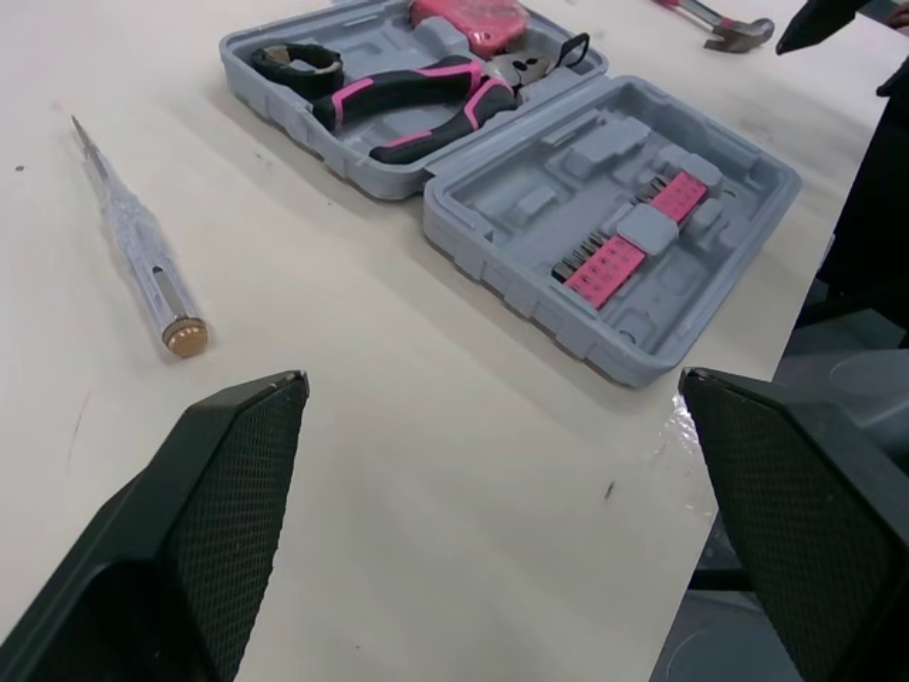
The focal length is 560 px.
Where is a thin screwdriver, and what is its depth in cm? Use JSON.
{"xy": [178, 320], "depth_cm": 17.3}
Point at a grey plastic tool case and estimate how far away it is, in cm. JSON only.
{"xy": [554, 171], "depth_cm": 26.4}
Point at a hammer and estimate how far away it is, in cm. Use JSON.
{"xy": [736, 36], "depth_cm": 45.0}
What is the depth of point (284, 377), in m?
0.096
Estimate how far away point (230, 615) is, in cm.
7.0
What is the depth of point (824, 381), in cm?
37.6
